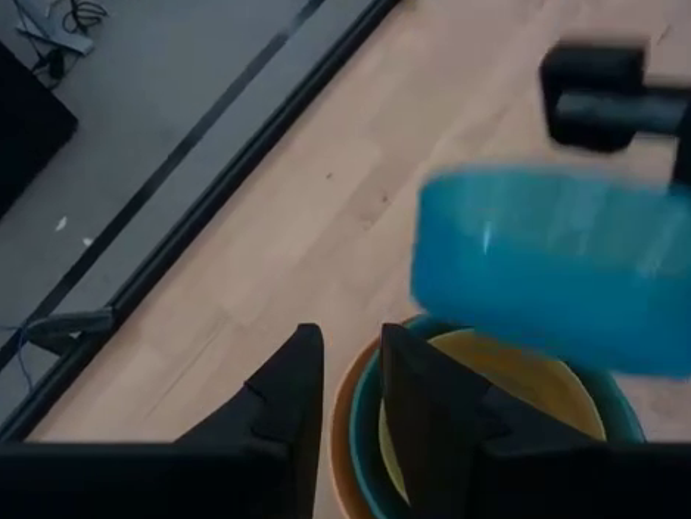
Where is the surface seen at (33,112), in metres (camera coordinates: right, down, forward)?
(-1.218, -0.572, 1.772)

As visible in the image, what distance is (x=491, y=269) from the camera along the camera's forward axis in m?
0.170

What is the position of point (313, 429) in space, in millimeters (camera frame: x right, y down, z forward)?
(-6, 28, 79)

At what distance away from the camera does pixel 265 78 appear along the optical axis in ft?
5.950

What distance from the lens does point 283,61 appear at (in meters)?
1.838

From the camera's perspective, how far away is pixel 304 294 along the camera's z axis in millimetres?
462

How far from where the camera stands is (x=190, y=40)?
6.785ft

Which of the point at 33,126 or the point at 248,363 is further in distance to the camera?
the point at 33,126

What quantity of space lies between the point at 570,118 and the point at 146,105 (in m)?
2.012

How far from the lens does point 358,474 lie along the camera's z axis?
10.23 inches

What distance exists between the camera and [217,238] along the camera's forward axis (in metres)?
0.521

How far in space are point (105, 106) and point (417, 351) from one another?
2.268m

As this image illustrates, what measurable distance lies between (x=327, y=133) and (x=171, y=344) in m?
0.292

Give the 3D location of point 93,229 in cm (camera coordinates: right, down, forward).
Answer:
(-89.8, -10.8, 163.6)

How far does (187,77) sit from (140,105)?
0.227 m

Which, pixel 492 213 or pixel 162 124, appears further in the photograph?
pixel 162 124

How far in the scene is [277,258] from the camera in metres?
0.488

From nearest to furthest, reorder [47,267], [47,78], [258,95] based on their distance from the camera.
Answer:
[47,267] < [258,95] < [47,78]

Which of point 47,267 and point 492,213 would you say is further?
point 47,267

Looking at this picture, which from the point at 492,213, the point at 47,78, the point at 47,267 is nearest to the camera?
the point at 492,213

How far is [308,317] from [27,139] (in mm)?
1873

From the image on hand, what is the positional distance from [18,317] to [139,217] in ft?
1.698

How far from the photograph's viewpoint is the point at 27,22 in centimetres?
242.6
